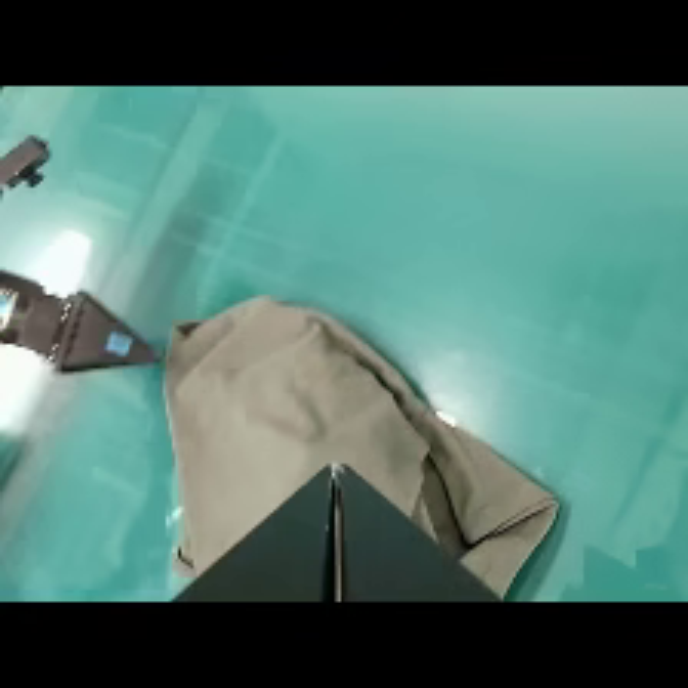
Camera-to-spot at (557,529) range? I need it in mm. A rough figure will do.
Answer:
469
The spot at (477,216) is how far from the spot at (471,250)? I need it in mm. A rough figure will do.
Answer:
28
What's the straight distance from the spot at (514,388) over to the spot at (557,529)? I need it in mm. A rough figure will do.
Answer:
101
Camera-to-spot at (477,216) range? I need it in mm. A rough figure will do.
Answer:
536
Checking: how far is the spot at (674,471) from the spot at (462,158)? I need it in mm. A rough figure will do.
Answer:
278
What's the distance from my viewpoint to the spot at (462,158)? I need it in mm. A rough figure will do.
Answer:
554
